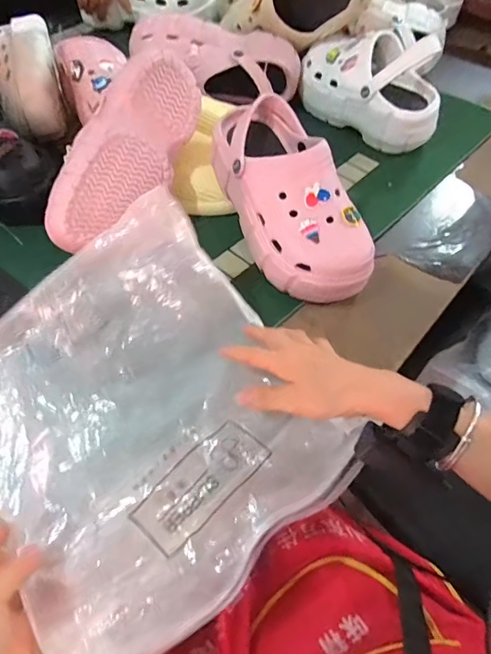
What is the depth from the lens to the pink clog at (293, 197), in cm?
50.7
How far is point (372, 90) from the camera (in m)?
0.626
